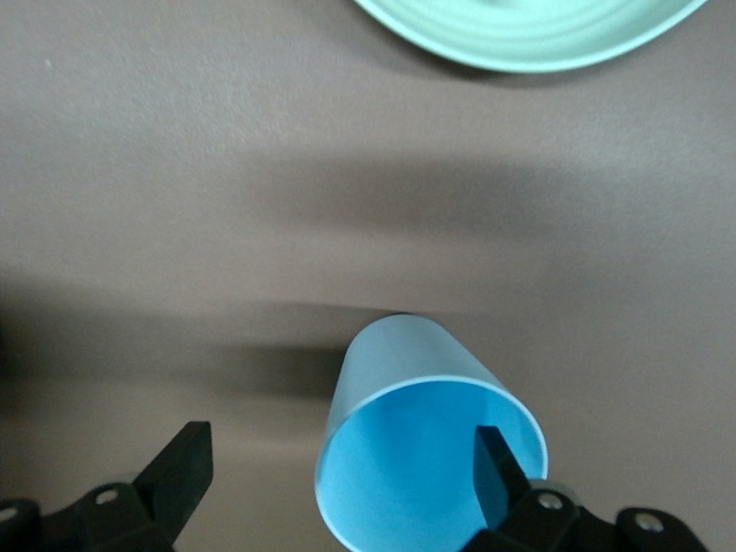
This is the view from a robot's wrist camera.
The gripper's remaining advance to be level with the blue cup is 6.3 centimetres.
In the photo, the blue cup is found to the right of the gripper.
For pointing at the green plate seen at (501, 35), the required shift in the wrist image is up.
